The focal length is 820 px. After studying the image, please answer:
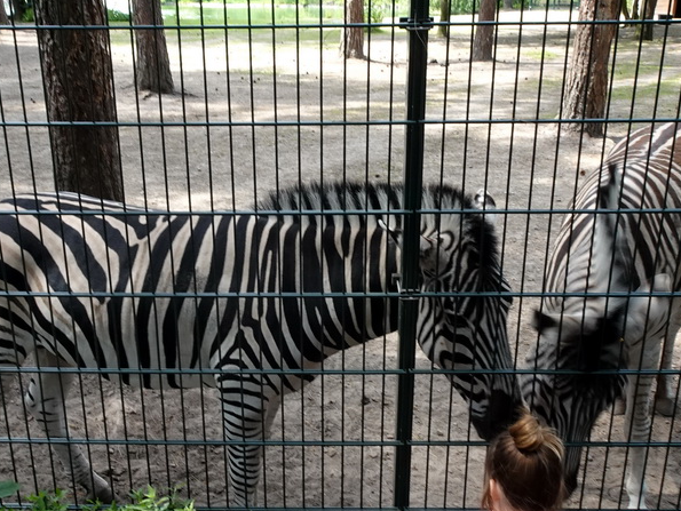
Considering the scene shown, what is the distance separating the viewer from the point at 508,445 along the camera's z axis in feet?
7.42

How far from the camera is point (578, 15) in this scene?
12081 mm

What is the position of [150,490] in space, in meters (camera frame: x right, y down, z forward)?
(-0.71, 0.88, 2.98)

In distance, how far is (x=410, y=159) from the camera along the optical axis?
274cm

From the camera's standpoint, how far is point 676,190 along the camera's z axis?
17.2ft

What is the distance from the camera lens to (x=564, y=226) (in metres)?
4.67

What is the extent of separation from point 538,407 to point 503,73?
48.5 feet

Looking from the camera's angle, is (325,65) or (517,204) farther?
(325,65)

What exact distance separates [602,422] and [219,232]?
9.19 feet

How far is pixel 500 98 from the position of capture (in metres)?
14.0

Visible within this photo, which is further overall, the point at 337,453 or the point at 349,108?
the point at 349,108

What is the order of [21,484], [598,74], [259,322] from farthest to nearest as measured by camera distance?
[598,74]
[21,484]
[259,322]

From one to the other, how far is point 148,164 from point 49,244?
6.75 metres

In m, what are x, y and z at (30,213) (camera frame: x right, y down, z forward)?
(-1.01, -0.14, 2.66)

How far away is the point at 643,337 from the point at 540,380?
493 mm

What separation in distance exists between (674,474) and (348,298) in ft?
8.26

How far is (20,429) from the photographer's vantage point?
4.84 m

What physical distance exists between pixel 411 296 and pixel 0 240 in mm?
2048

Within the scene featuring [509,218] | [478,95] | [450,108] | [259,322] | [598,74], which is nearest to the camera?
[259,322]

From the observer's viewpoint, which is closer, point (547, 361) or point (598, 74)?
point (547, 361)

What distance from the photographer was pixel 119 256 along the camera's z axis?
3.88 m

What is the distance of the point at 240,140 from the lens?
40.2 feet

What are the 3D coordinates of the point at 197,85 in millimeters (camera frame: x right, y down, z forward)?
(-2790, -3295, 16175)
